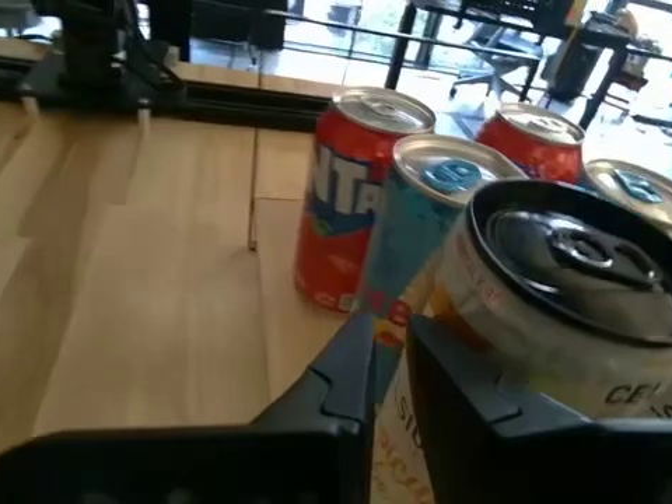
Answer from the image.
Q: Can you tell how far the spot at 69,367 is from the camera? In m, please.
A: 0.273 m
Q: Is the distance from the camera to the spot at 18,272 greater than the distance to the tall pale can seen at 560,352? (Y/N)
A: Y
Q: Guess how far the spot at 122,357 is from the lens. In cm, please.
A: 28.4 cm
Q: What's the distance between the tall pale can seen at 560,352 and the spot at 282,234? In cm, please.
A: 26.6 cm
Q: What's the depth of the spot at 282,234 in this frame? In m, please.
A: 0.334 m
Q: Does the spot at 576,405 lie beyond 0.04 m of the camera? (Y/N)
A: Y
